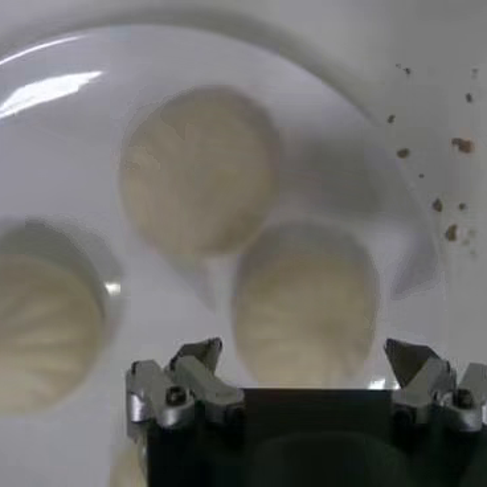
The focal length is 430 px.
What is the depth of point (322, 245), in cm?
25.8
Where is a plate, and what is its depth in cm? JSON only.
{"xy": [15, 146], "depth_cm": 21.9}
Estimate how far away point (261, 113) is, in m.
0.239
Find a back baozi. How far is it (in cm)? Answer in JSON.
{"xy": [306, 303], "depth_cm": 25.7}
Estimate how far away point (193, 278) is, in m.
0.250
